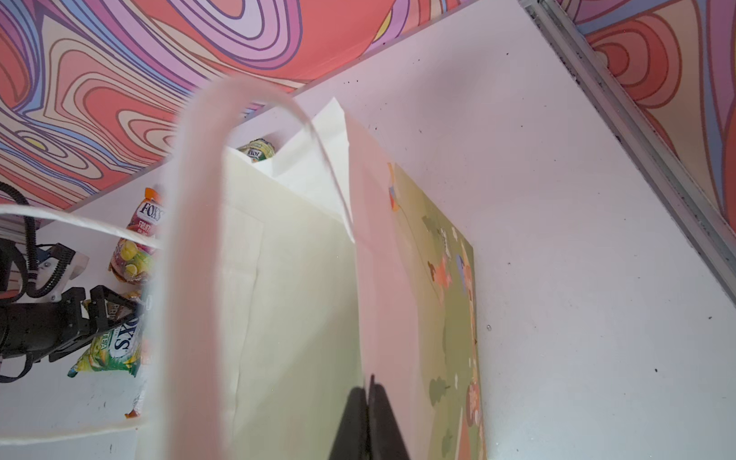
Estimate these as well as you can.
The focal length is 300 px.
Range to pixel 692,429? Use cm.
26.7 centimetres or so.

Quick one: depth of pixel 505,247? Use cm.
Its depth is about 36.2 centimetres.

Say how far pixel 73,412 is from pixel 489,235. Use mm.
Around 702 millimetres.

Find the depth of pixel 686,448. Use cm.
That's 26.4 centimetres.

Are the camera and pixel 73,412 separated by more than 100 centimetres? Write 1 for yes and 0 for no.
0

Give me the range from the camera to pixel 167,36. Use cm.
Roughly 47.4 centimetres.

